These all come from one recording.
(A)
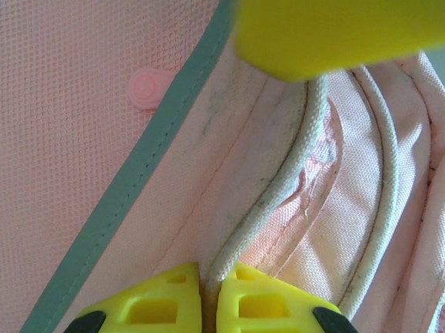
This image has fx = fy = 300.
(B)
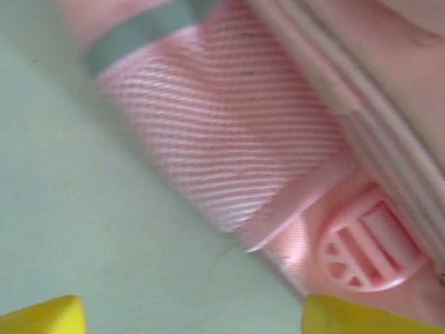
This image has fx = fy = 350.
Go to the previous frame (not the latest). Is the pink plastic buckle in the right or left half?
left

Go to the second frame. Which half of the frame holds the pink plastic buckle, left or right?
right

